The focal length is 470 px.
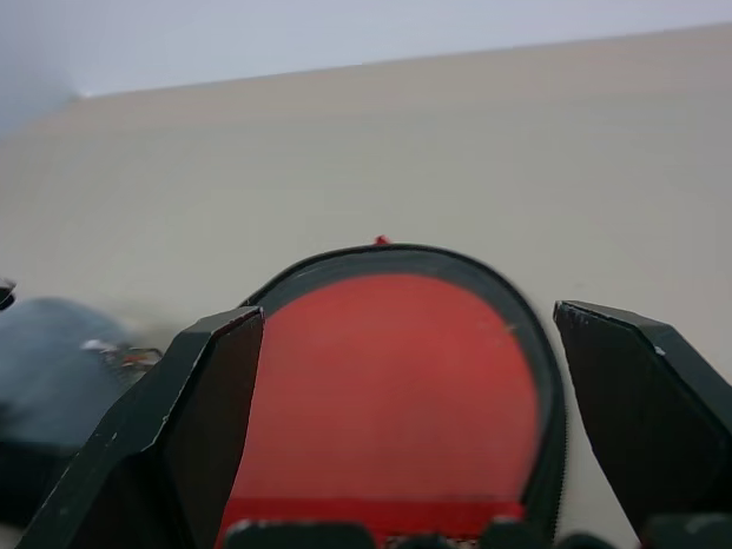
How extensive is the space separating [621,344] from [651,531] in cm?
3.6

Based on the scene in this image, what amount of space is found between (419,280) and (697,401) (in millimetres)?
174

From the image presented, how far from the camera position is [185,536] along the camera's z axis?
0.063 meters

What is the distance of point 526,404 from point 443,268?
0.259 ft

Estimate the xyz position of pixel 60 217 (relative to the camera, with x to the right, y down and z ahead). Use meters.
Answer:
(-0.302, -0.056, 0.449)

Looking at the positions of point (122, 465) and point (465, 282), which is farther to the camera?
point (465, 282)

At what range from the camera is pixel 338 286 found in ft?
0.803

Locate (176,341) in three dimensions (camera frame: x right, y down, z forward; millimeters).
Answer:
(-30, 11, 73)

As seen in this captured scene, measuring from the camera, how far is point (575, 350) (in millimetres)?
96

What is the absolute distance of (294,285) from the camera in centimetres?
24.6

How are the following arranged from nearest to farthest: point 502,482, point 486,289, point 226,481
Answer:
point 226,481 < point 502,482 < point 486,289

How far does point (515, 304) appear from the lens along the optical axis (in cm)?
23.0

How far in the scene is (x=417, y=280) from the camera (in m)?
0.236

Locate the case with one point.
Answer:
(391,366)

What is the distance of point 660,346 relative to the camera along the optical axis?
72 mm

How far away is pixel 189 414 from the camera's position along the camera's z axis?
63 millimetres

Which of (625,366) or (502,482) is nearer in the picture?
(625,366)
